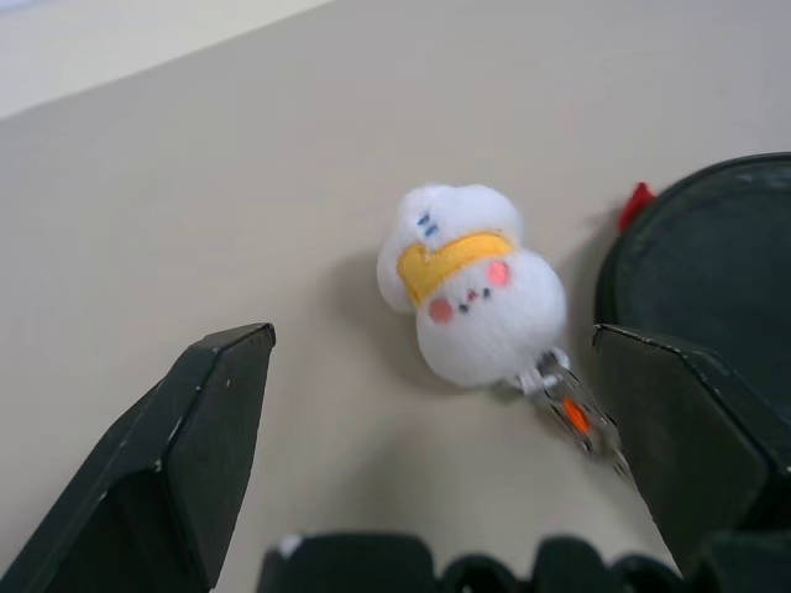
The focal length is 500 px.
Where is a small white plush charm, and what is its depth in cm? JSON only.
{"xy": [487, 302], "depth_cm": 15.2}
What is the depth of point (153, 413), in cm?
6.4
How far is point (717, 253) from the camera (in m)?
0.182
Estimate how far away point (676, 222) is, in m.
0.189
